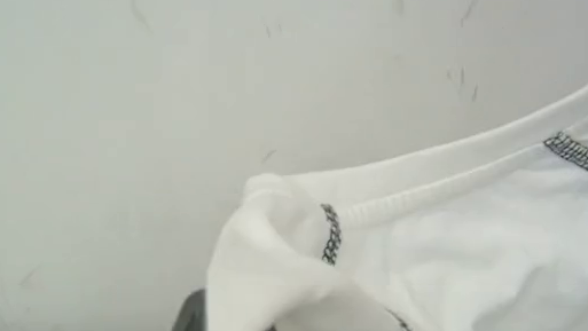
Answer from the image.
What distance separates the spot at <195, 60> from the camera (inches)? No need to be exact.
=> 17 in
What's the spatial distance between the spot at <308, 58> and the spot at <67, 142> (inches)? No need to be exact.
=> 8 in
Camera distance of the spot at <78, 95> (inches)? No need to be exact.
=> 17 in
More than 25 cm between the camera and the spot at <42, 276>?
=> Yes
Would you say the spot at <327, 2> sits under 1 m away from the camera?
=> Yes
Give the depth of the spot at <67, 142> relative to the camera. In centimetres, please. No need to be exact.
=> 43 cm
